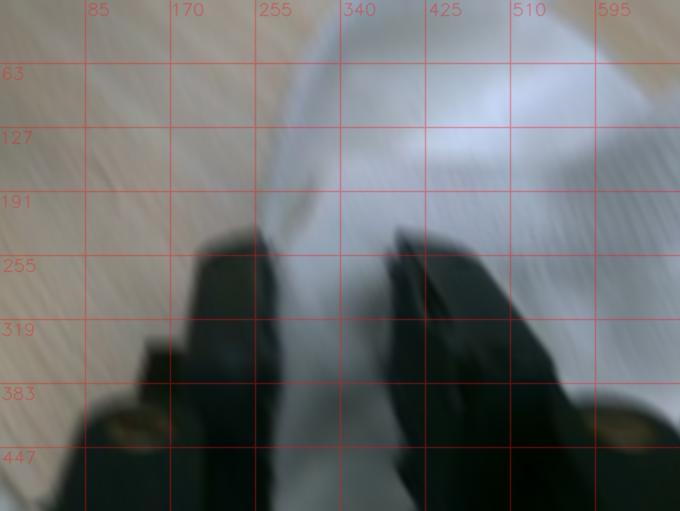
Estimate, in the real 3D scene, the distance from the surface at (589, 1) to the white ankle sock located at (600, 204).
75 millimetres.
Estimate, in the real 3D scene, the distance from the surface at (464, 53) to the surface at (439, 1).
8 millimetres.
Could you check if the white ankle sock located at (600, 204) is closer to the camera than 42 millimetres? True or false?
False.
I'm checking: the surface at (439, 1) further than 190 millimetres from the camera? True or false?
False.
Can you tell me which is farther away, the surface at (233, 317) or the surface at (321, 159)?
The surface at (321, 159).
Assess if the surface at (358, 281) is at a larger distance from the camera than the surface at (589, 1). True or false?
False.
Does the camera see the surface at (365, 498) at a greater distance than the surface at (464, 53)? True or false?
False.
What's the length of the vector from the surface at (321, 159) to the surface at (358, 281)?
19 millimetres.
